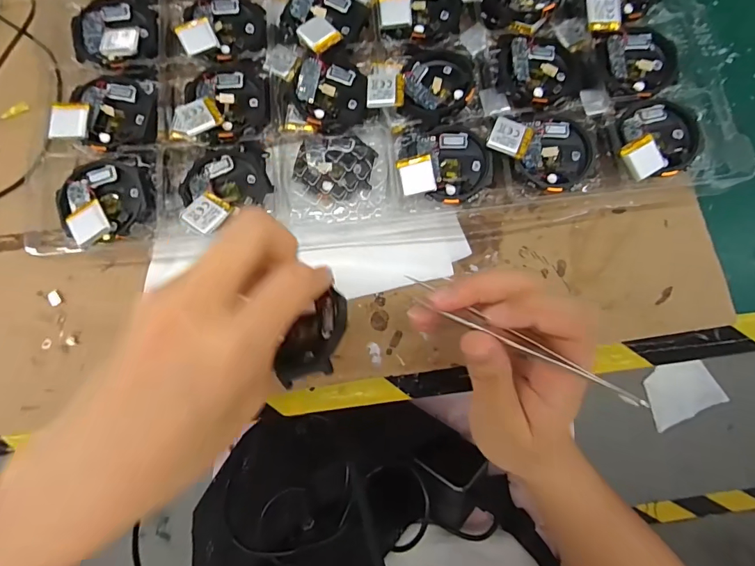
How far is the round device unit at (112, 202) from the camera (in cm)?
25.4
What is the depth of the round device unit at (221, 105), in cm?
27.0
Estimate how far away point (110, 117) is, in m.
0.265
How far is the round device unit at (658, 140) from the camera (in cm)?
26.2
